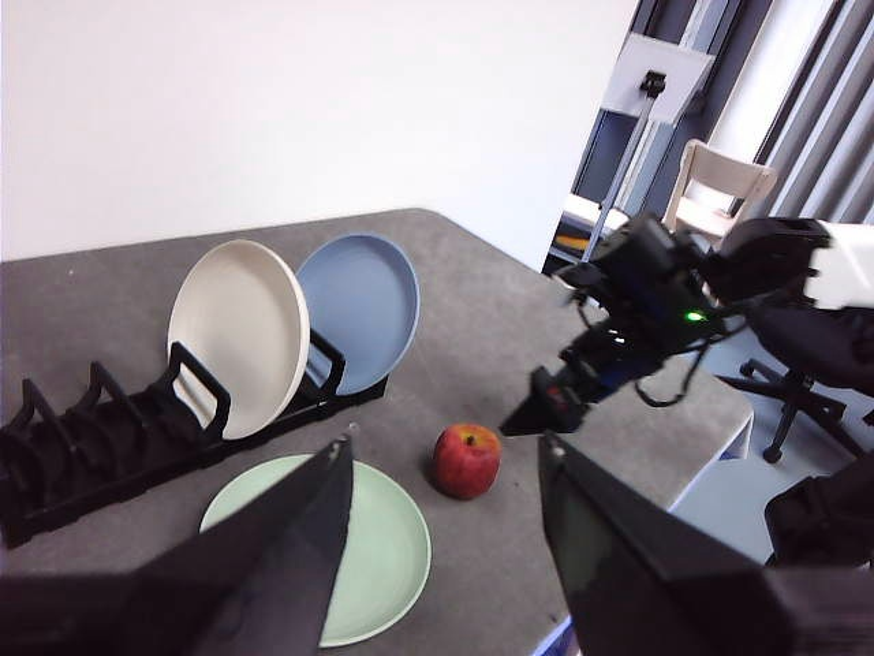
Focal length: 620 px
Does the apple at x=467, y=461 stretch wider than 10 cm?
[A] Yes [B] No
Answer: [B] No
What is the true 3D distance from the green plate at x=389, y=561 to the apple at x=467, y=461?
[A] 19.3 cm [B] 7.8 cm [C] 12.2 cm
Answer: [C] 12.2 cm
